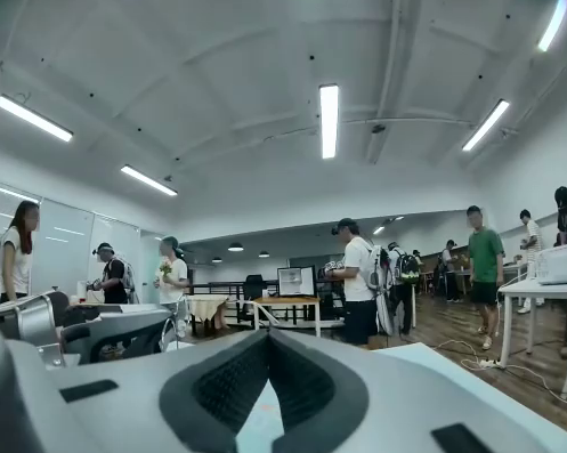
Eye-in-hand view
Tell me whether the surface at (302, 245) is closer to the camera than the surface at (307, 107). Return a boolean. false
Has the surface at (254, 90) got more than 1.1 meters of space between it and the camera? Return a boolean. true
what is distance of the surface at (146, 131) to the camera 2.52 meters
The surface at (307, 107) to the surface at (194, 261), how far? 5.49 meters
What's the length of the vector from the surface at (254, 90) to the surface at (146, 131)? 2.14 meters
Please determine how far apart the surface at (302, 245) and the surface at (148, 162) are. 4.86 meters
Say whether the surface at (148, 162) is located less than 5.5 meters from the camera that shot this. Return a boolean. true
What is the distance between the camera and the surface at (179, 168)? 3.65 meters
